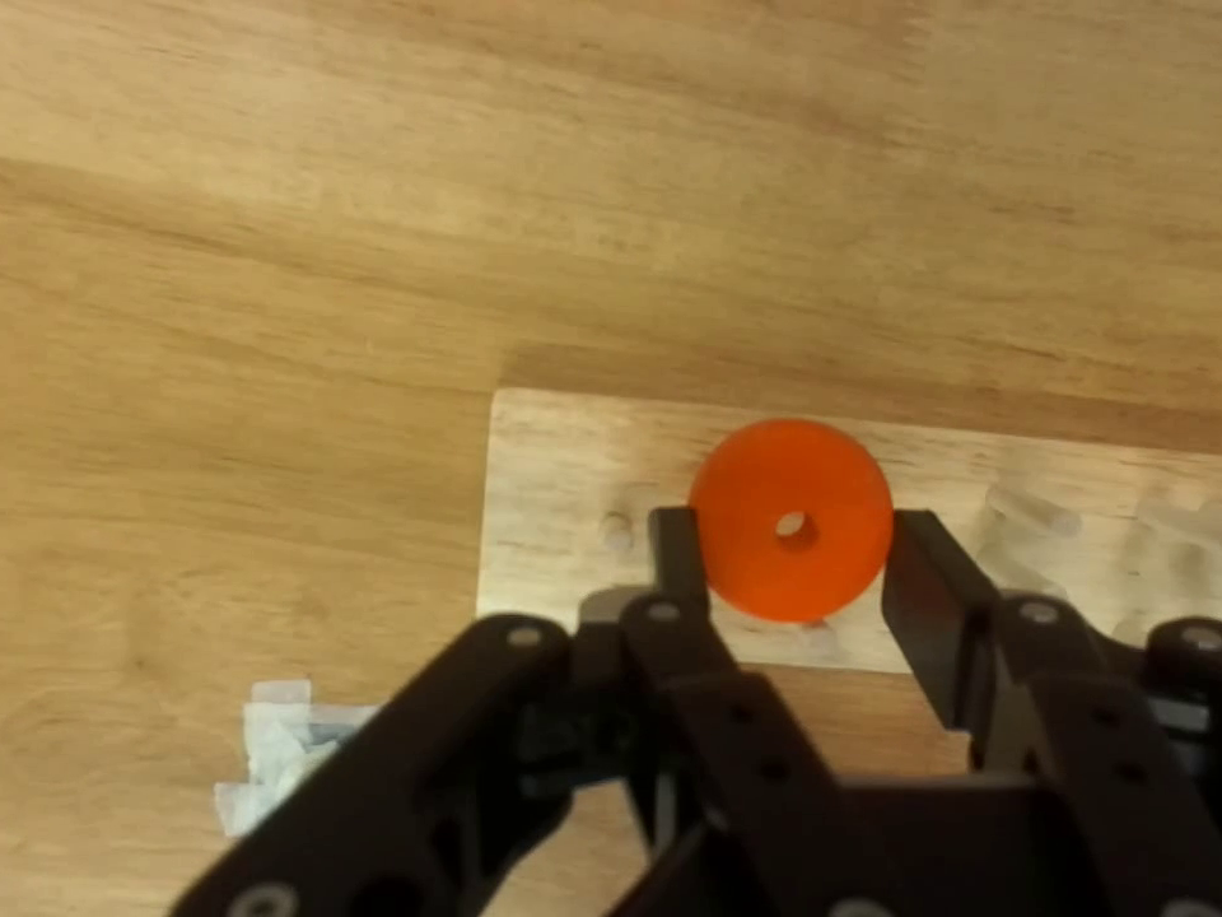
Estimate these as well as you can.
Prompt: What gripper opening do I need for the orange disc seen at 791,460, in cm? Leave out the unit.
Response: 3.6

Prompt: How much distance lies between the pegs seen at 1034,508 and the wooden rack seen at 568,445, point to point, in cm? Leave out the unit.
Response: 9.6

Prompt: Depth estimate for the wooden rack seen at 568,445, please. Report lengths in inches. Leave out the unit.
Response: 7.4

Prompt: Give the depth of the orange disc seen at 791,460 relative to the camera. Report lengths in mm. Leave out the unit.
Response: 163

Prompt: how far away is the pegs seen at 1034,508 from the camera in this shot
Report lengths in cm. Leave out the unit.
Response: 19.1

